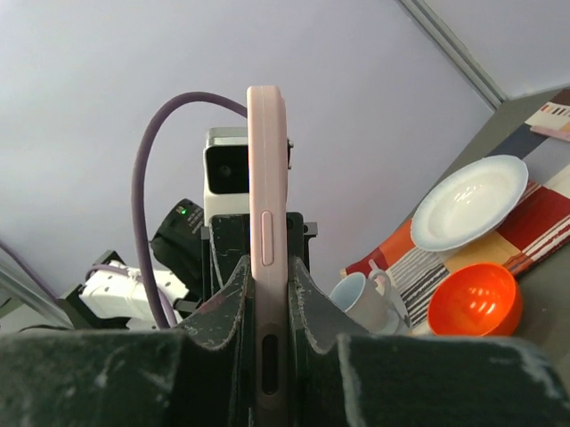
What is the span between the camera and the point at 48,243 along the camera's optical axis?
0.733 m

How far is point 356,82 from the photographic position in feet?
2.553

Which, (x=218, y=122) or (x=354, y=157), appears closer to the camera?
(x=218, y=122)

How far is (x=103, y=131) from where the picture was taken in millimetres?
720

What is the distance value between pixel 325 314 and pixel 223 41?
76.6 cm

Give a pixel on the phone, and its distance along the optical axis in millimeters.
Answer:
(268,178), 112 millimeters

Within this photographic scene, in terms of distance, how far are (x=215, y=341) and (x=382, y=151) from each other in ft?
2.608

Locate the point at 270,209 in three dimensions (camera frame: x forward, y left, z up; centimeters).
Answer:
(11.1, 0.5, 0.2)

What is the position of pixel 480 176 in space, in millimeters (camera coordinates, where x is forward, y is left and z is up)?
(608, -343, 70)

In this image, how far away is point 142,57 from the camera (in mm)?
712

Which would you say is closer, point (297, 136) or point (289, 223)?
point (289, 223)

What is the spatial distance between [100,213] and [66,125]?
0.191 metres

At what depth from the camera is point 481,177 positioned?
0.606 m

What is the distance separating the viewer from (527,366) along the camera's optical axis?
0.105 feet

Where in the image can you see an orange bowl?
[472, 298]

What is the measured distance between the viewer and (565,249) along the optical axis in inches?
16.45

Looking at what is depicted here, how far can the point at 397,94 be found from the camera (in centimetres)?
79.4

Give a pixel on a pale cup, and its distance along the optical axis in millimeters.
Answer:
[365, 298], 531 millimeters

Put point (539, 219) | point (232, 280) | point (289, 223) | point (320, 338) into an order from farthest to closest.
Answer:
point (539, 219) → point (289, 223) → point (232, 280) → point (320, 338)

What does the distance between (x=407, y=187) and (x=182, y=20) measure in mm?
613
